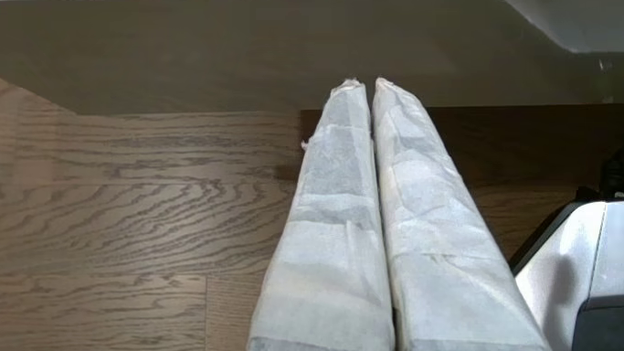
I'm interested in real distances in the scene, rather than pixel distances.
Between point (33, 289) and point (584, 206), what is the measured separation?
726 millimetres

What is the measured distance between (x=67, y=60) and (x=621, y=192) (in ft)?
1.813

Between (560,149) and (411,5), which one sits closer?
(411,5)

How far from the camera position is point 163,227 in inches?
33.57

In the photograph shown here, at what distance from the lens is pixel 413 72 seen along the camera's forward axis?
37.7cm

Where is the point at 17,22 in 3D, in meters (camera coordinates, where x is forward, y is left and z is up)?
(0.302, 0.153, 0.079)

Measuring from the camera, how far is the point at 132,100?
44.0 centimetres

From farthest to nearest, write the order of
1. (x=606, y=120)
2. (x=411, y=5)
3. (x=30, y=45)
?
(x=606, y=120)
(x=30, y=45)
(x=411, y=5)

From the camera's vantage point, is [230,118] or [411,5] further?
[230,118]

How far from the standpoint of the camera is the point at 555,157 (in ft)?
2.724

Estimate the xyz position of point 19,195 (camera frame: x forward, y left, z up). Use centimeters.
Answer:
(87.0, 42.8, -2.8)

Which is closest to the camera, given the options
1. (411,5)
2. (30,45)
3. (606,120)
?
(411,5)

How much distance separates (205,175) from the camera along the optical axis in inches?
33.94

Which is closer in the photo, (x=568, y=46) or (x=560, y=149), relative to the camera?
(x=568, y=46)

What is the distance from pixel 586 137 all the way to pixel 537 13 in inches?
23.75

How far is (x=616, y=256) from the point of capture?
578mm

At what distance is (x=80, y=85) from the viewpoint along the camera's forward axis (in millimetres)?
405

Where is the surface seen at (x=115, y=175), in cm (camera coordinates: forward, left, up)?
(86.6, 28.7, 0.2)

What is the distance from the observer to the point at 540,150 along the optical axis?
0.834 metres

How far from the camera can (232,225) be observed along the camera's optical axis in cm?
85.0

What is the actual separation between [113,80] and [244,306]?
0.500 meters

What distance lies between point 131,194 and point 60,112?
167 mm

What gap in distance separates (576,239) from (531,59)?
0.291 meters
